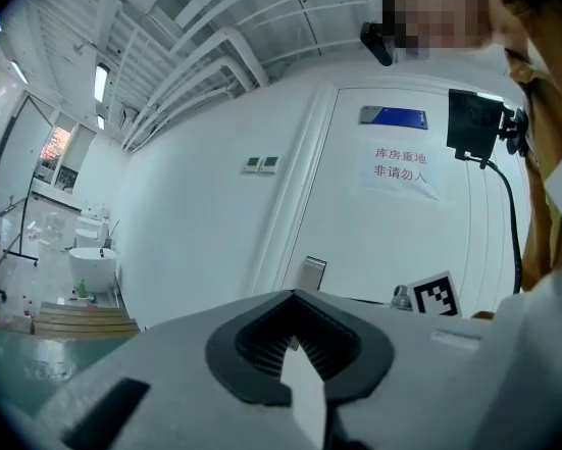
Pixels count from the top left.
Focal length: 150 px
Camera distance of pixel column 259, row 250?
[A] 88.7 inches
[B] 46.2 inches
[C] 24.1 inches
[C]

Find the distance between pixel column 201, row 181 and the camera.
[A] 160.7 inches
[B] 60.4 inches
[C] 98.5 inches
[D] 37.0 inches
[D]

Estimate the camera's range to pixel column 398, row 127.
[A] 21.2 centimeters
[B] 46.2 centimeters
[B]

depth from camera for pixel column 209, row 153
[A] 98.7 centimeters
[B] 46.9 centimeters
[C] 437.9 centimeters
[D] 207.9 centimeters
[A]

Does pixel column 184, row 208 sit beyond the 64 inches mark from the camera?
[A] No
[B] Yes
[A]

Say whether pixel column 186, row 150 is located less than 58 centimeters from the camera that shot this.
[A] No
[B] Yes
[A]

